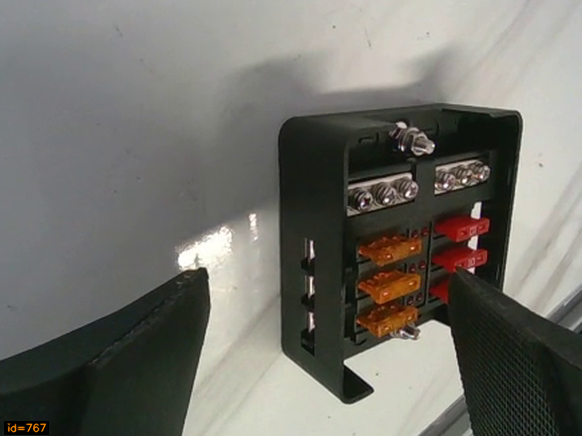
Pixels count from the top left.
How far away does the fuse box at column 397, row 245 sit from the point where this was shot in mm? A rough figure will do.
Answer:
159 mm or so.
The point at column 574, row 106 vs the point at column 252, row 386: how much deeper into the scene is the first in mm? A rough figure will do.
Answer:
Close to 81 mm.
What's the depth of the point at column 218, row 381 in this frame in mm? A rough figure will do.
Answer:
Its depth is about 174 mm.
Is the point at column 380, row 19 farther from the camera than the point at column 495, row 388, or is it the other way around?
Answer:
The point at column 380, row 19 is the more distant one.
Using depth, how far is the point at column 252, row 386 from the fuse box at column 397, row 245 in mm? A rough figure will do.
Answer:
My estimate is 72 mm.
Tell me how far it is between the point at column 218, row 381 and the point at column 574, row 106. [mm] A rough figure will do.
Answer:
Close to 224 mm.
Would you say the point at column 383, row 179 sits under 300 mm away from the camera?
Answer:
Yes.
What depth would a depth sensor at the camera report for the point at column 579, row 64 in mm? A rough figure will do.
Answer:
257 mm from the camera.
